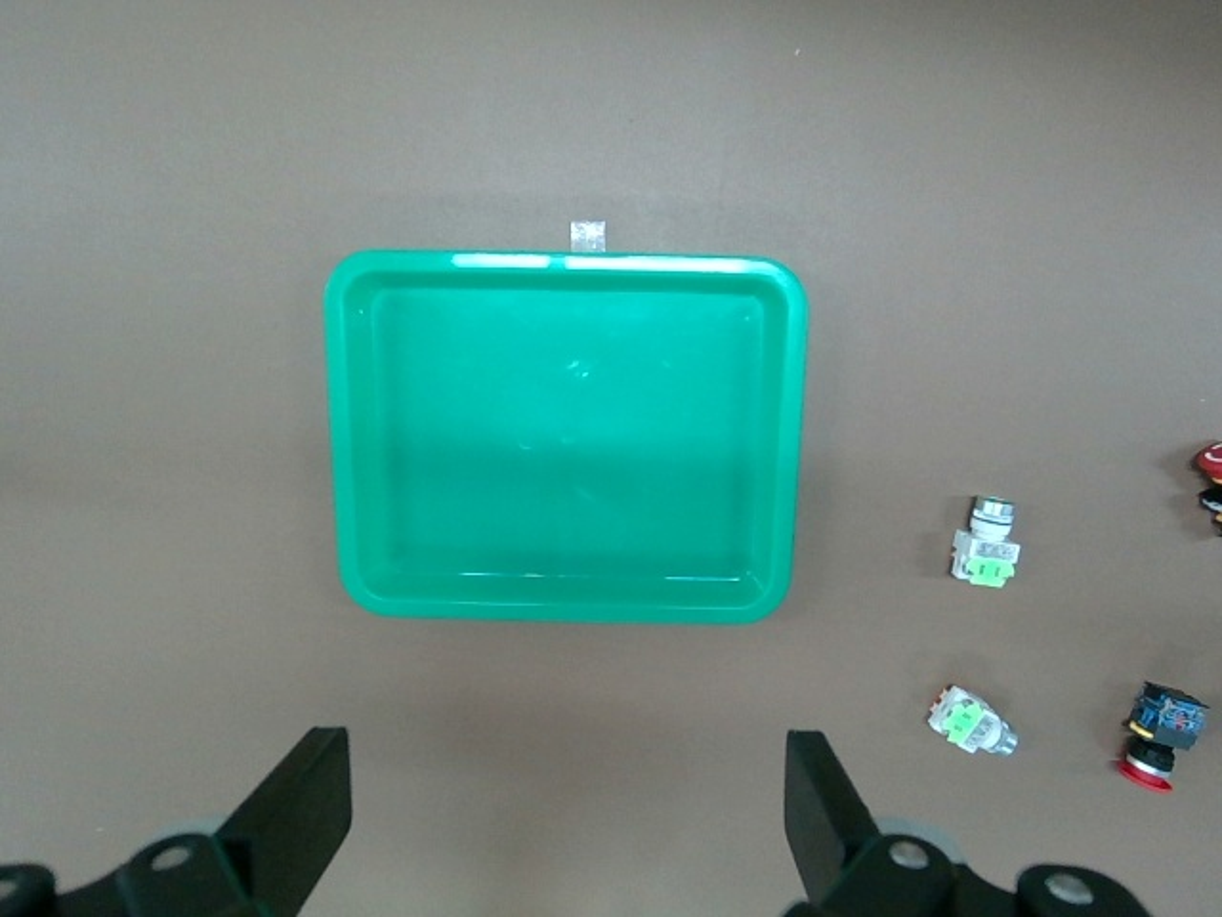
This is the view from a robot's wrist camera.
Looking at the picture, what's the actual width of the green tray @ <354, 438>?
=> 33 centimetres.
